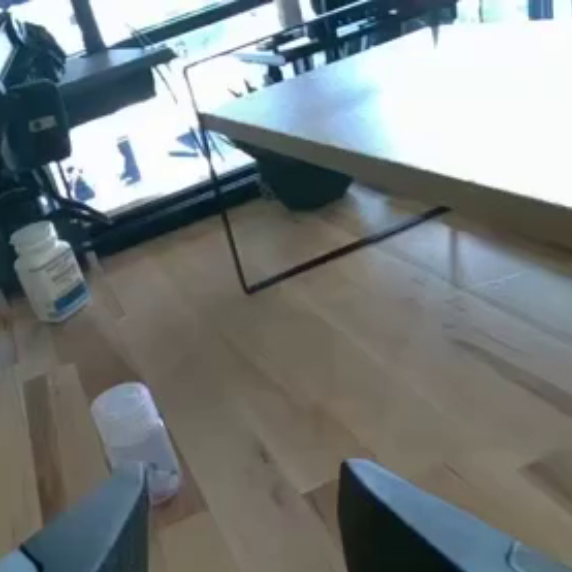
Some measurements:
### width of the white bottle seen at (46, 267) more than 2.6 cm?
Yes

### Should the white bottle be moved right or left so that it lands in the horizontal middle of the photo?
Right

